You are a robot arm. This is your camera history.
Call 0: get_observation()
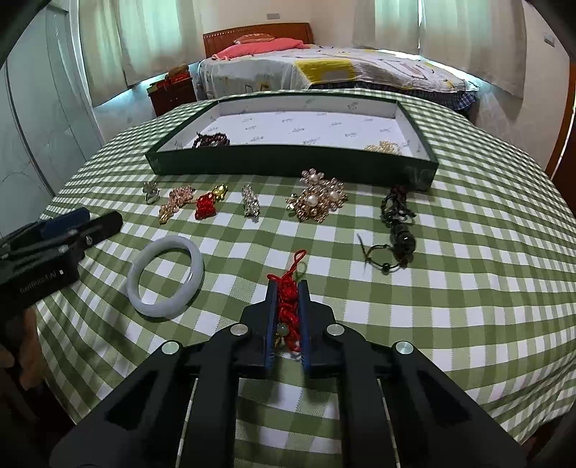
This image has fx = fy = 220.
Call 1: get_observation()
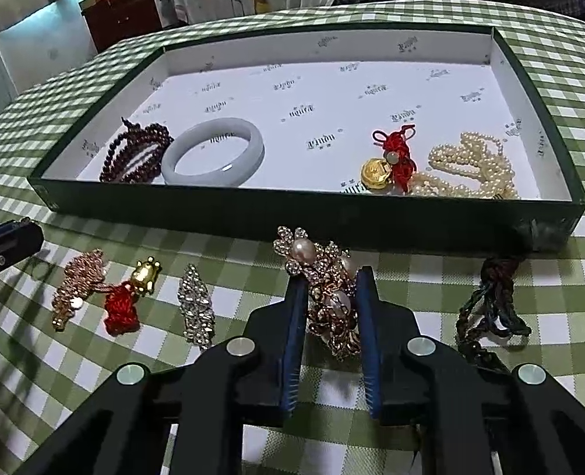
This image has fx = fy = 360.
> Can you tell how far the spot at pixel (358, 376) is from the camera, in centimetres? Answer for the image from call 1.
Around 12.9 cm
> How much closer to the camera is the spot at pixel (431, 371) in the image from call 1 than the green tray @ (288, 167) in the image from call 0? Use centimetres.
13.8 cm
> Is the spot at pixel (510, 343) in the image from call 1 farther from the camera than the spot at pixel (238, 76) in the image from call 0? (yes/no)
No
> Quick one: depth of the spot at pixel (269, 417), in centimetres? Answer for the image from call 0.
Around 8.3 cm
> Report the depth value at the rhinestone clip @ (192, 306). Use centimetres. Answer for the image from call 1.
Around 15.4 cm
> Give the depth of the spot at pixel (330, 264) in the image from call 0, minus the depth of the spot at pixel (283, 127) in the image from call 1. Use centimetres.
-9.2 cm
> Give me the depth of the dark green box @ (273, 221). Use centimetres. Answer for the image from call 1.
Around 16.5 cm
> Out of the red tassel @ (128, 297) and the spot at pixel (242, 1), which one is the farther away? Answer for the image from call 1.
The spot at pixel (242, 1)
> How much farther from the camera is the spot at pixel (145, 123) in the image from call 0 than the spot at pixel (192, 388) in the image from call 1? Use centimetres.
43.8 cm
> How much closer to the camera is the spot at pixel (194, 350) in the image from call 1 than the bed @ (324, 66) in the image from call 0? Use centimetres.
40.4 cm
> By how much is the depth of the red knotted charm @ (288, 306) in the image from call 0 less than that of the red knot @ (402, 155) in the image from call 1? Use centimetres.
6.3 cm
